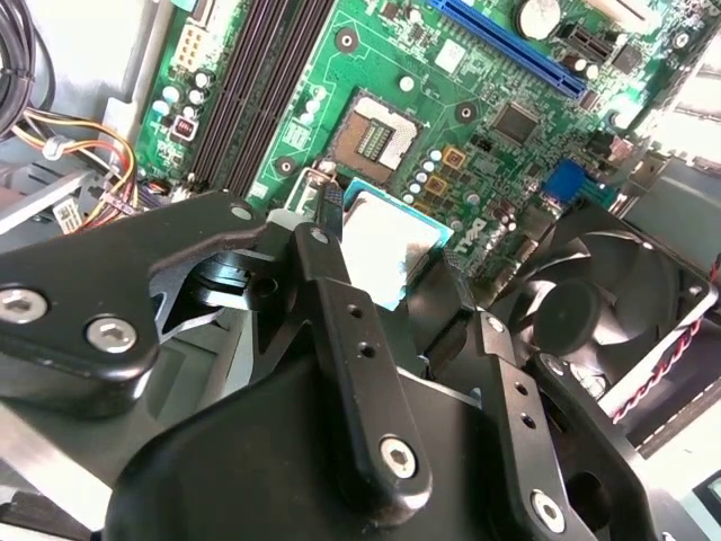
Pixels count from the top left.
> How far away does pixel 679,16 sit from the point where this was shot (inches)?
8.9 inches.
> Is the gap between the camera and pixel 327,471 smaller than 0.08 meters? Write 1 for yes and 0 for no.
1
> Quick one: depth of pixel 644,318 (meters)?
I'd say 0.165 meters.
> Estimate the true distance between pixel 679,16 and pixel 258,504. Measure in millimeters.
Just about 294 millimeters.
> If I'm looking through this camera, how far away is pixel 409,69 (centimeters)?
I'd estimate 23.5 centimeters.
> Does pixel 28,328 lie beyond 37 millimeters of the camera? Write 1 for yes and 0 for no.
1
